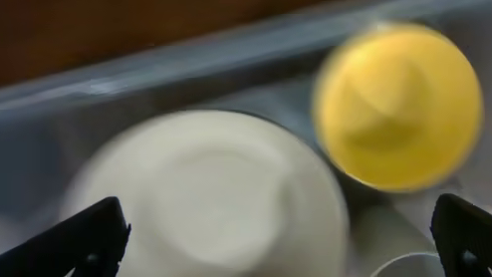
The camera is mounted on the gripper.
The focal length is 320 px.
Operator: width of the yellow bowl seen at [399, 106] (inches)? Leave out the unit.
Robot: 4.7
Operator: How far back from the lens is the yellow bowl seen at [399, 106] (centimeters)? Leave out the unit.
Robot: 27.6
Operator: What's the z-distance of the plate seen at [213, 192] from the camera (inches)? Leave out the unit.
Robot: 11.1
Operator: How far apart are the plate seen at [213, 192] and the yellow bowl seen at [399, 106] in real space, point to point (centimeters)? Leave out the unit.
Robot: 17.7
